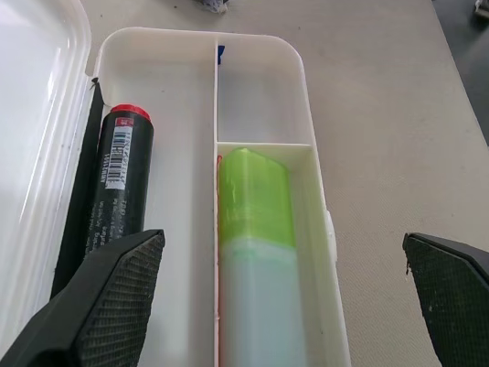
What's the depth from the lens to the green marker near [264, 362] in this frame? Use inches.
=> 4.3
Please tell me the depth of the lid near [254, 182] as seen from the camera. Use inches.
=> 5.1
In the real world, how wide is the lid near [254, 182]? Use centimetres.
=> 2.6
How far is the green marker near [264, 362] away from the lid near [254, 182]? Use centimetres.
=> 6.0
